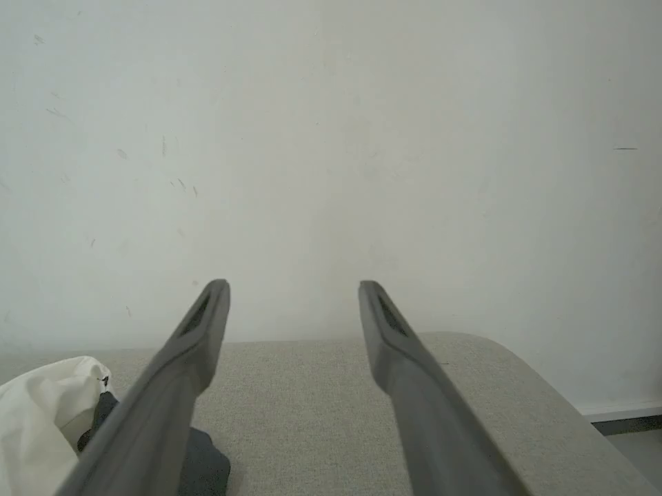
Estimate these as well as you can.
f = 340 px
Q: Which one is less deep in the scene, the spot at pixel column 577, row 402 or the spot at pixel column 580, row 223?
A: The spot at pixel column 580, row 223.
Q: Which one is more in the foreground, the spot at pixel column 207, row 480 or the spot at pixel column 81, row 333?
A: The spot at pixel column 207, row 480.
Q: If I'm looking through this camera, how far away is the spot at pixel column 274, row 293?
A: 55.4cm.
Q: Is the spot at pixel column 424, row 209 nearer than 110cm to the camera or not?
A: Yes.
